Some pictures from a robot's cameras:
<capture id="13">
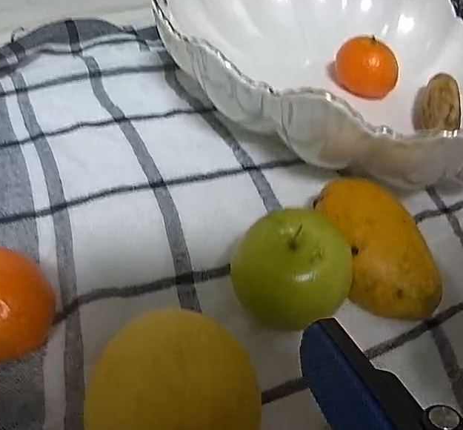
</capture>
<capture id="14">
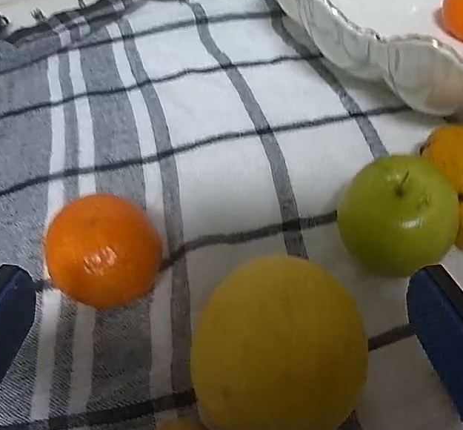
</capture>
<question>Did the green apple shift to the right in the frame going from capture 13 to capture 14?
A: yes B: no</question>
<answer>A</answer>
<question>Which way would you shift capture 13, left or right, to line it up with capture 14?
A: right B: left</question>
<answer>A</answer>
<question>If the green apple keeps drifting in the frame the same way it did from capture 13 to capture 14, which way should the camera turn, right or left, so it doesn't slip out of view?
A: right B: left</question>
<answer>A</answer>
